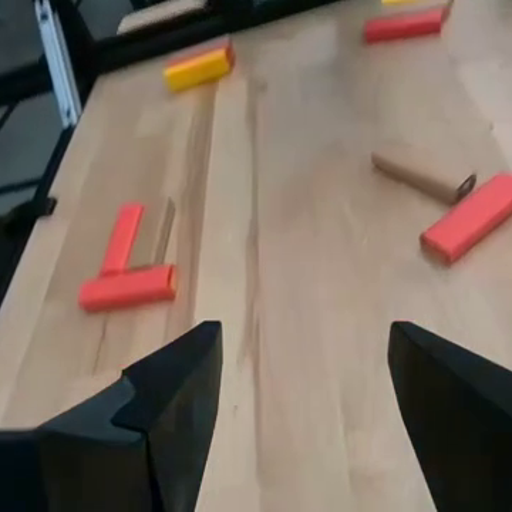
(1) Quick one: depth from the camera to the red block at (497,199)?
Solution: roughly 11.5 in
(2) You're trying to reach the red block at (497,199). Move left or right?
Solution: right
